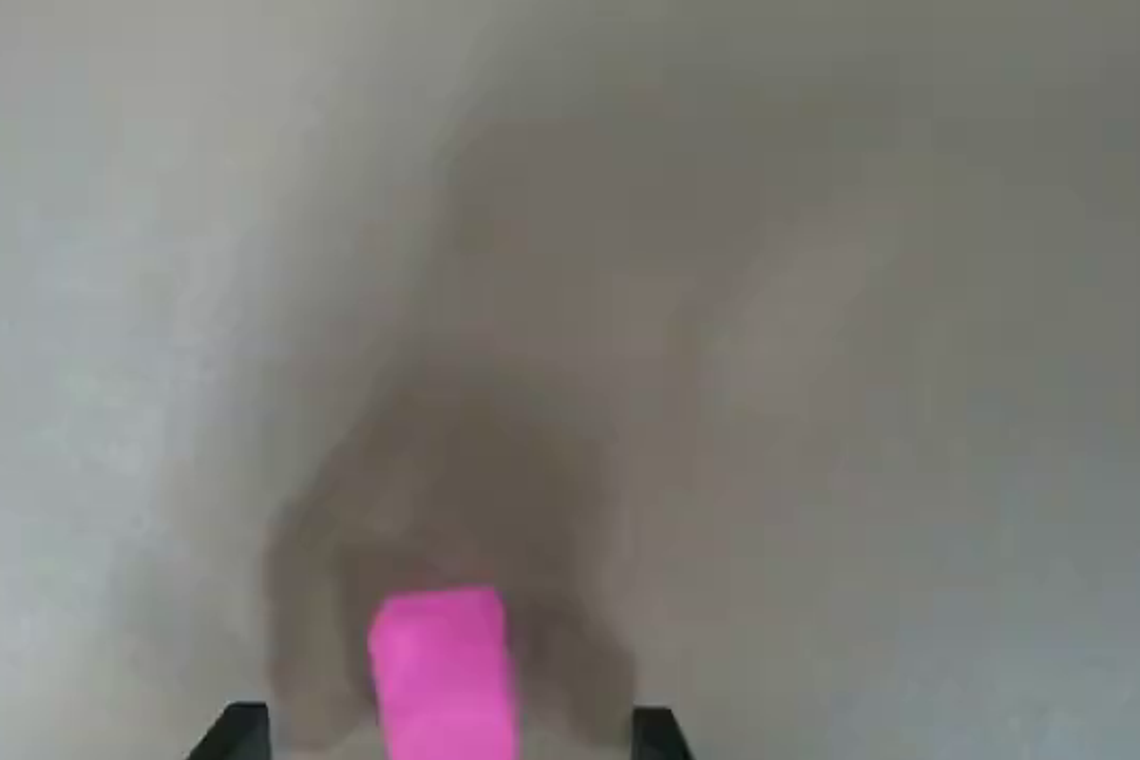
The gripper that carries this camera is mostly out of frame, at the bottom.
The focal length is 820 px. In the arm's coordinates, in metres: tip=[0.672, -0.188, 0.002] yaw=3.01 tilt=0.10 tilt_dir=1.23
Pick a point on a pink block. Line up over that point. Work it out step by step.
Pink block: at (444, 687)
Where the gripper would land: (454, 733)
Error right in the picture ~ 0.000 m
Error up in the picture ~ 0.016 m
Picture right, in the arm's axes = (cos(yaw), sin(yaw)) = (cos(3.01), sin(3.01)) = (-0.991, 0.131)
Picture up, in the arm's axes = (-sin(yaw), cos(yaw)) = (-0.131, -0.991)
Move = error right * picture right + error up * picture up = 0.000 * (-0.991, 0.131) + 0.016 * (-0.131, -0.991) = (-0.002, -0.016) m
Goal = tip + move = (0.672, -0.188) + (-0.002, -0.016) = (0.670, -0.204) m
Length of the move = sqrt((-0.002)**2 + (-0.016)**2) = 0.016 m
Lined up already (within 0.02 m)? 0.016 < 0.02, so yes
